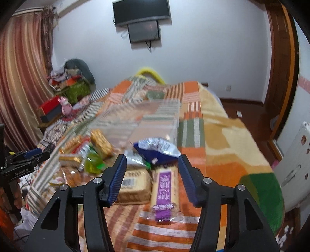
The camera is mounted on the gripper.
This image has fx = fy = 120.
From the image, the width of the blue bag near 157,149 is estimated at 5.5 cm.
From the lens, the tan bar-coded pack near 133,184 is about 18.3 cm away.
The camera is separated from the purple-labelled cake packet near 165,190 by 17.1 cm.
